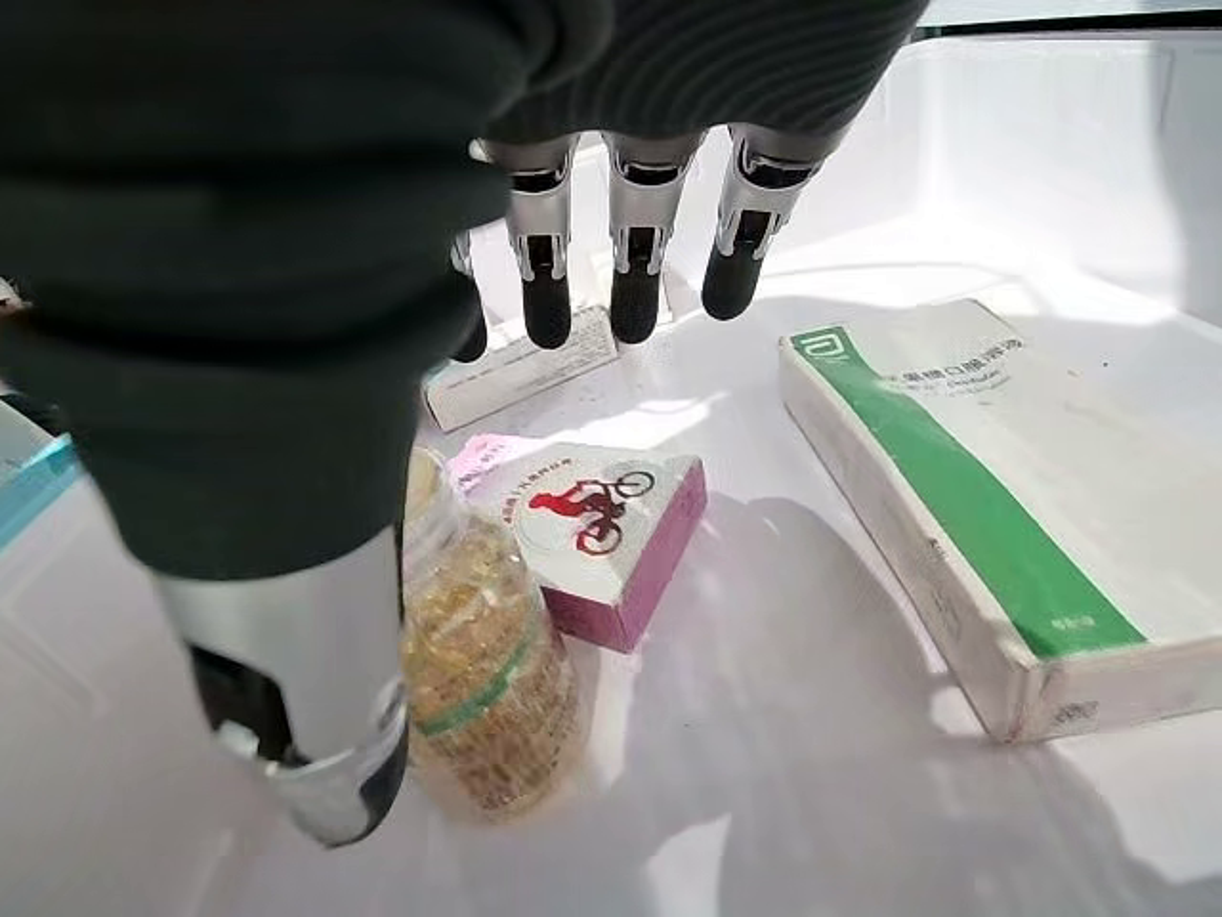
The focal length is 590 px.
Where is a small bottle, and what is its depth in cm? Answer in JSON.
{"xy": [476, 677], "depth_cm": 13.9}
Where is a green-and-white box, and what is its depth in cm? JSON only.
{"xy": [974, 507], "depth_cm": 16.1}
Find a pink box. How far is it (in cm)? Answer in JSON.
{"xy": [590, 528], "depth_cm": 19.9}
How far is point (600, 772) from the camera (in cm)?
15.9
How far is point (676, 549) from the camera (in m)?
0.208
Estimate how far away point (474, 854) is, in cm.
15.1
